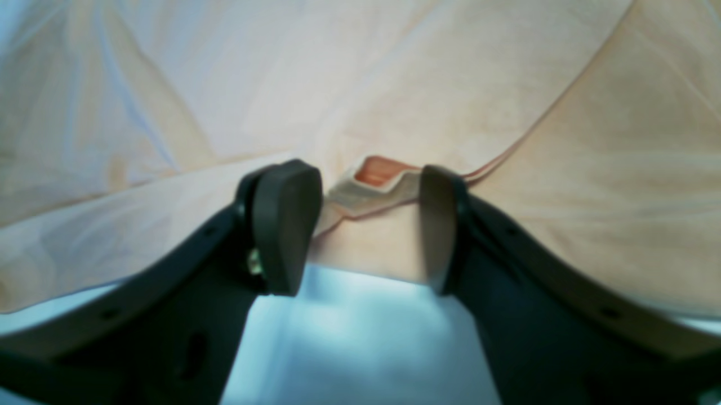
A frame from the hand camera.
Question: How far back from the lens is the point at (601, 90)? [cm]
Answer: 13.1cm

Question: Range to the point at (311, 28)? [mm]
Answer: 172mm

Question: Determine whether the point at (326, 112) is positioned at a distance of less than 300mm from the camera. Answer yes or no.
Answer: Yes

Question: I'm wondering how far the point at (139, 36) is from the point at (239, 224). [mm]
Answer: 207mm

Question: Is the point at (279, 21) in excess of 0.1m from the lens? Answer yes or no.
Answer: Yes

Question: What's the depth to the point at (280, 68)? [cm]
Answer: 17.4cm

